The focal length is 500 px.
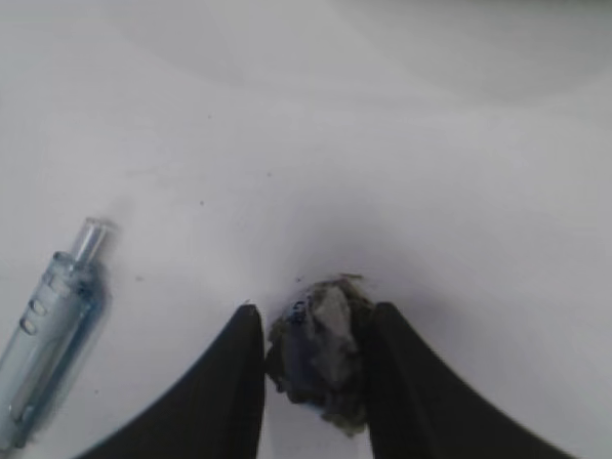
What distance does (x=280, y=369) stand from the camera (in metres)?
0.122

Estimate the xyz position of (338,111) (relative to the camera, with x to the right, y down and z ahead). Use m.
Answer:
(0.009, -0.032, 0.133)

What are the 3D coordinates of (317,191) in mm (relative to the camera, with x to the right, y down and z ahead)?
(3, -10, 133)

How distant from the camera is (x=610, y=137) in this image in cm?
13.0

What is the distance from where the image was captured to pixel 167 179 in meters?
0.134

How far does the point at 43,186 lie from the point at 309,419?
92mm

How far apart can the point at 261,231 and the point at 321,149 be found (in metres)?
0.027

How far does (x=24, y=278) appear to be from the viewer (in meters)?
0.135

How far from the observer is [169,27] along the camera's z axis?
0.443 feet

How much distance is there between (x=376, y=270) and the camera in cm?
13.2

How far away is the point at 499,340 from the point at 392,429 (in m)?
0.052

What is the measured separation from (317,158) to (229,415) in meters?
0.073

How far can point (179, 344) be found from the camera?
0.133 metres

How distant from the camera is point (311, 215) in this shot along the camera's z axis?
13.3cm

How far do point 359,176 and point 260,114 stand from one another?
0.102 feet

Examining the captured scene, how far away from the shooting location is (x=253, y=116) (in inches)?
5.26

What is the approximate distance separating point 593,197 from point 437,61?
0.177ft

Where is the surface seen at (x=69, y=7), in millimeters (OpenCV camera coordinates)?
(-64, -60, 136)
